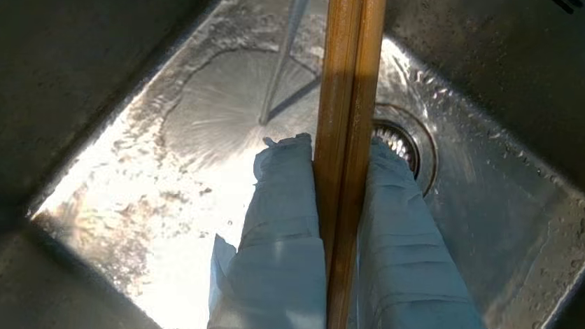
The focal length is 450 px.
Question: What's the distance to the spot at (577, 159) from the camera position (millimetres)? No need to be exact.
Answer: Roughly 440 millimetres.

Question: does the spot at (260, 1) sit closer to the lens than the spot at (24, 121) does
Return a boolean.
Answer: False

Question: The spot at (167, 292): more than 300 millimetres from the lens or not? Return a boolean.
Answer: True

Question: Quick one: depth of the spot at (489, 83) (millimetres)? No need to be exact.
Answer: Roughly 440 millimetres.

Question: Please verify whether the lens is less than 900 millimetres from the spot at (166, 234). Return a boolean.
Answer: True

